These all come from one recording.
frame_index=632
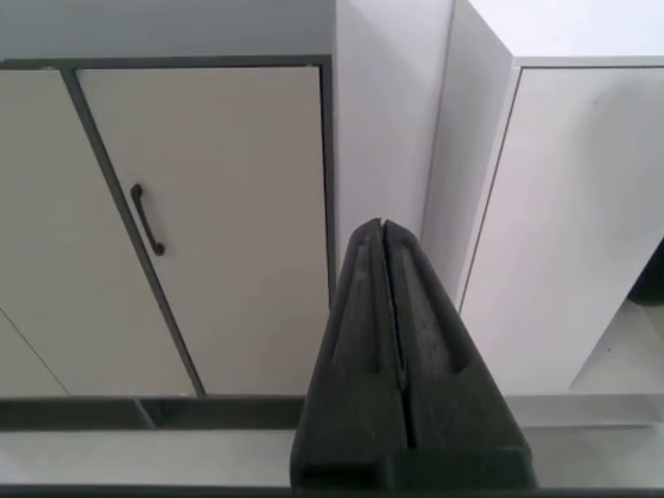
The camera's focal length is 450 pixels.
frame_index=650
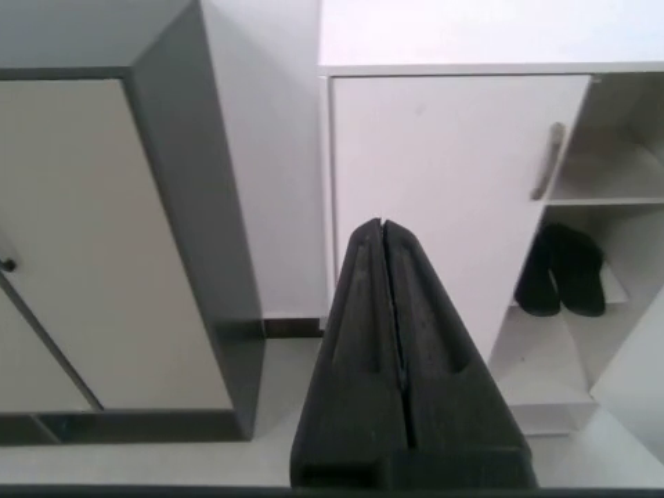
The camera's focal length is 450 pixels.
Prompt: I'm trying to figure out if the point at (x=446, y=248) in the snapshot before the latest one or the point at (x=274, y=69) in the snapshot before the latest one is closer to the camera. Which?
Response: The point at (x=274, y=69) in the snapshot before the latest one

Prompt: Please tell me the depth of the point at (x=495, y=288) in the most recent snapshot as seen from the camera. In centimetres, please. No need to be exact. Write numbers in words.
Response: Sixty-three centimetres

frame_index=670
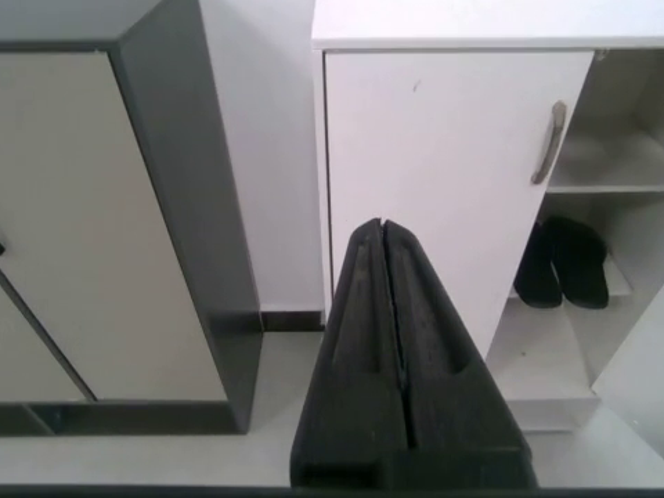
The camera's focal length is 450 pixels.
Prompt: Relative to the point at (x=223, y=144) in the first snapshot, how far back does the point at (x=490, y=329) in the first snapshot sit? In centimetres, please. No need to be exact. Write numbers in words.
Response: Twenty-two centimetres

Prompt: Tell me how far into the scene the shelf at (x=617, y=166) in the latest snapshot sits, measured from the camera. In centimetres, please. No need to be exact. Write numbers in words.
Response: Sixty-two centimetres

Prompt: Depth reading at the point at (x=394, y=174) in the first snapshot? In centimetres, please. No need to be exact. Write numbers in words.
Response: Eighty-six centimetres

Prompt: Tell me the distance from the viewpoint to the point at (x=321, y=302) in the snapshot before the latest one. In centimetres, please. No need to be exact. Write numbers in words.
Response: One hundred seven centimetres

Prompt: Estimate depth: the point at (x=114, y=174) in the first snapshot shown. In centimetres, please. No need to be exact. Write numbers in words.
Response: Fifty-three centimetres

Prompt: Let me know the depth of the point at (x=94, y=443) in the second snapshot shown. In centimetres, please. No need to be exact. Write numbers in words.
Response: Ninety-five centimetres

